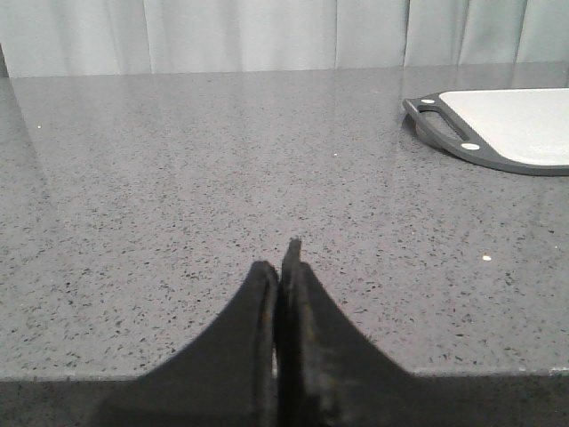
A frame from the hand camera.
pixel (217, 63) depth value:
74.3 centimetres
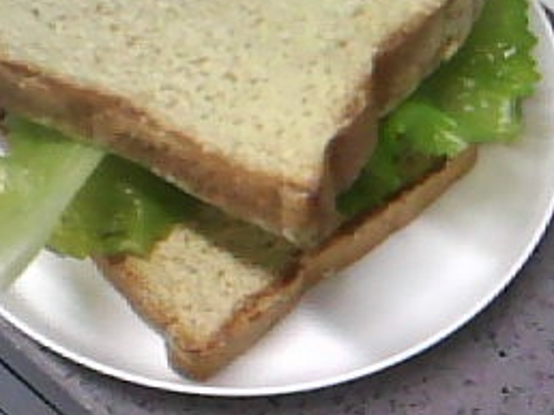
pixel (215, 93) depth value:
23.3 centimetres
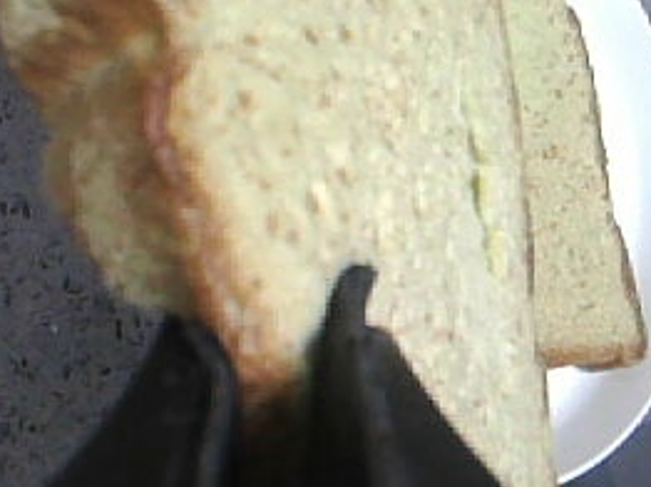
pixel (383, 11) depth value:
14.0 centimetres
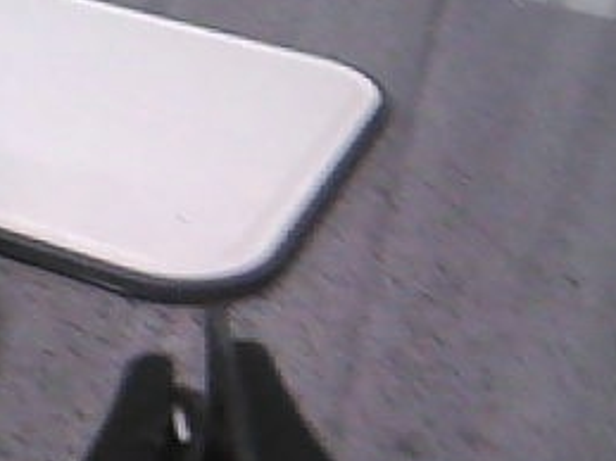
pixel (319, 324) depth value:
40.7 centimetres
